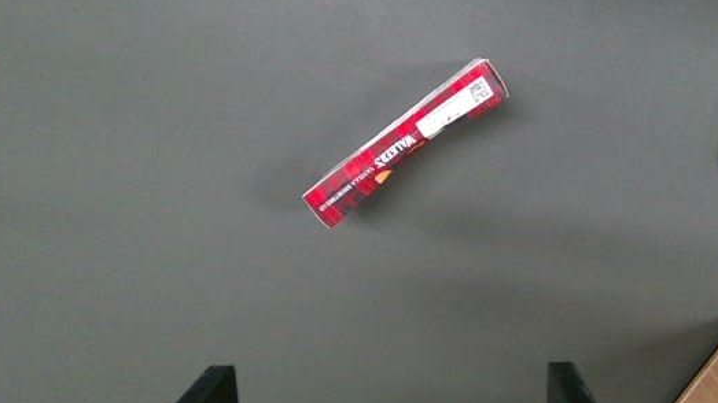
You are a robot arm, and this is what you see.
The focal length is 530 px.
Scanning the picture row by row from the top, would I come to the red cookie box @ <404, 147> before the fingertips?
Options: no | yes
yes
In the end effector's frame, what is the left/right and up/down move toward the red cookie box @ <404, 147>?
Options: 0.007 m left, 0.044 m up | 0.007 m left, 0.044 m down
0.007 m left, 0.044 m up
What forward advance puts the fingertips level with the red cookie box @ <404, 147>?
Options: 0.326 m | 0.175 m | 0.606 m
0.326 m
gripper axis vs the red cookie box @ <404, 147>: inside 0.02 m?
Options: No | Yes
No
